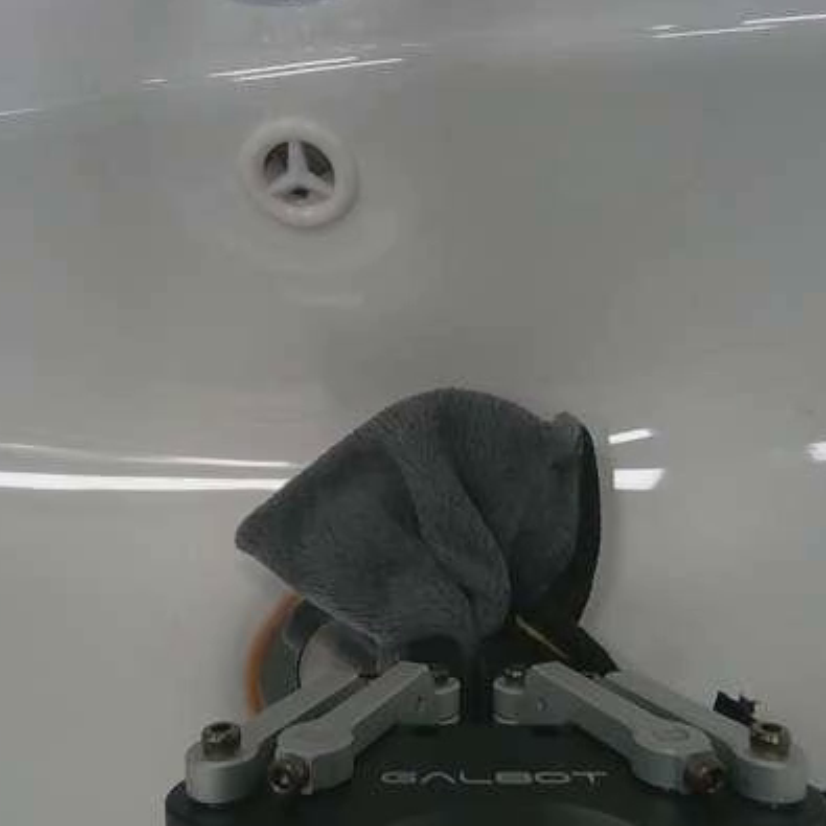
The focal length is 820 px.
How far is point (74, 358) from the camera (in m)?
0.225
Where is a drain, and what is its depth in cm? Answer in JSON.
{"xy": [297, 168], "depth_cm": 18.8}
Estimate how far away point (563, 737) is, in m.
0.135
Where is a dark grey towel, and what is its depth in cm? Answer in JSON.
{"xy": [431, 523], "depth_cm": 18.1}
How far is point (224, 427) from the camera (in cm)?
23.3
